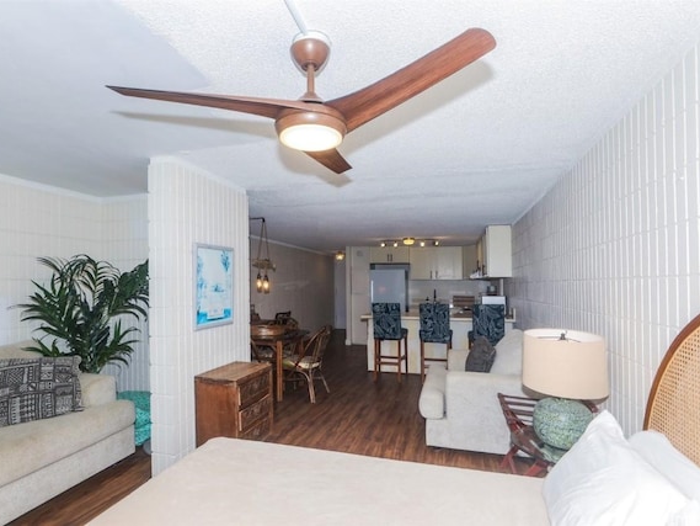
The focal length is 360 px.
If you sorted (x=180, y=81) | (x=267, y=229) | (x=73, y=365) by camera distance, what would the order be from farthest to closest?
(x=267, y=229), (x=73, y=365), (x=180, y=81)

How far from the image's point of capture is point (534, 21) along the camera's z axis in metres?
1.26

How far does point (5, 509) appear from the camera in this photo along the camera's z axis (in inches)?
82.2

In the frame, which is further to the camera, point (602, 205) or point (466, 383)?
point (466, 383)

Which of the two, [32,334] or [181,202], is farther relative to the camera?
[32,334]

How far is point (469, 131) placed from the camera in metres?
2.18

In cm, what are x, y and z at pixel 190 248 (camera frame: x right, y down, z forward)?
(-127, -12, 287)

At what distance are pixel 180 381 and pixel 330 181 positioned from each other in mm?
2015

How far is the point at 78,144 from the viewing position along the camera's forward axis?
241 cm

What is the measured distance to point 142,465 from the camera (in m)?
2.96

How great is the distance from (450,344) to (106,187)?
15.8 ft

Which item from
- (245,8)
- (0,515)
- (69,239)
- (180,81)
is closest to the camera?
(245,8)

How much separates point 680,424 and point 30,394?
3731 millimetres

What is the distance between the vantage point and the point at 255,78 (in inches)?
62.7

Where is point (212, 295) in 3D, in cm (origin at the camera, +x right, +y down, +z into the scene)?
(-118, 27, 311)

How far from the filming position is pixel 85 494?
99.5 inches

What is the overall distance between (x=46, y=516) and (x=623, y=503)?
10.2 ft

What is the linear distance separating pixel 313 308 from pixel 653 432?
8.16 meters

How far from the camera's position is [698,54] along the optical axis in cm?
137

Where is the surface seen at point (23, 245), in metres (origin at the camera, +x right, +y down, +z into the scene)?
(-2.94, -0.16, 3.25)

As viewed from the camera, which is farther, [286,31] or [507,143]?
[507,143]

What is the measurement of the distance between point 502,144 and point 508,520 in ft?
6.78

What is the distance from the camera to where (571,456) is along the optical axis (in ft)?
4.53
